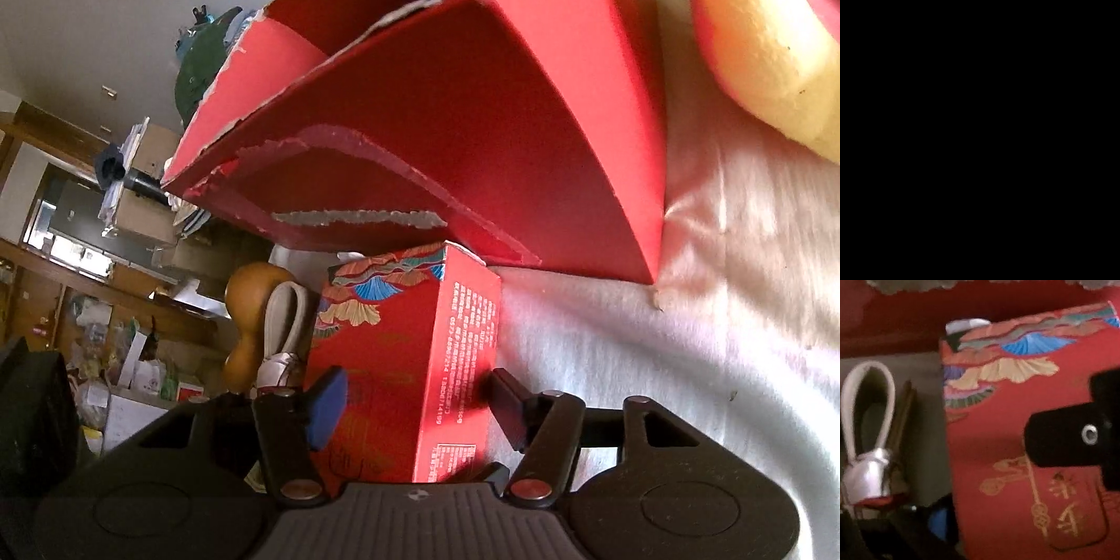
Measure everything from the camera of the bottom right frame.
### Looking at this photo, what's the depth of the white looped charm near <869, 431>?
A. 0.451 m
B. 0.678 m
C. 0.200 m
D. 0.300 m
C

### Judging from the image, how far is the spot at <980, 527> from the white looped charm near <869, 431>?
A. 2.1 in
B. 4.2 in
B

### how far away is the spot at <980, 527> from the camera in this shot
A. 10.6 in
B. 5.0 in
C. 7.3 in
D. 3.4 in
B

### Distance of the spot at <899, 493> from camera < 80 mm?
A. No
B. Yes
A

